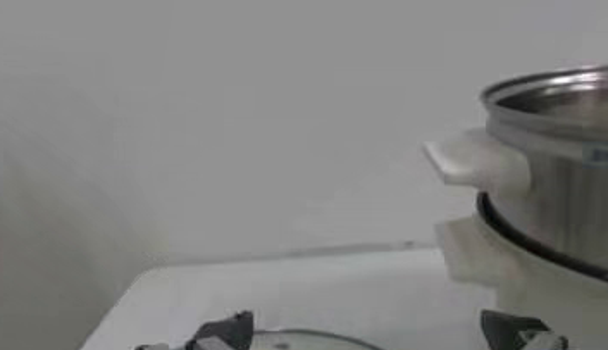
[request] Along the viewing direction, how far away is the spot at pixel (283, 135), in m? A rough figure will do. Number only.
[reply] 0.67
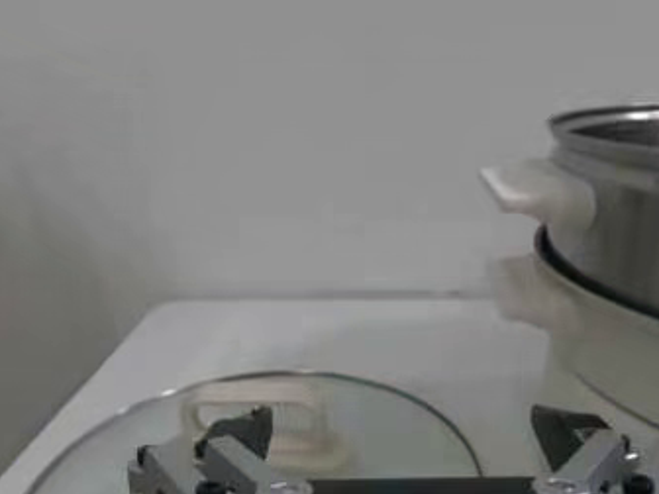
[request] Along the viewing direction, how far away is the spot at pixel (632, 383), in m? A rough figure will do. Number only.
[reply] 0.29
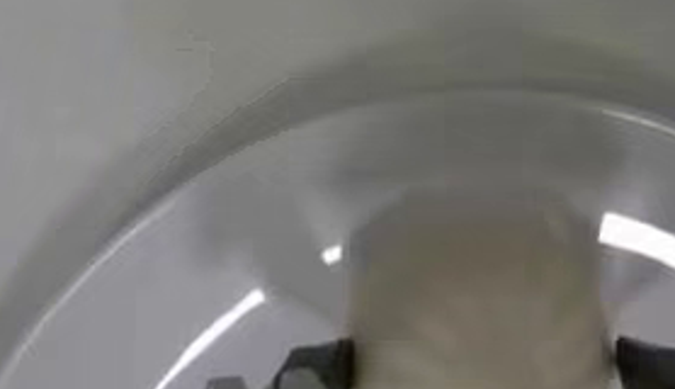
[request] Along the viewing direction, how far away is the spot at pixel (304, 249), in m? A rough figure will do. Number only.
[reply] 0.24
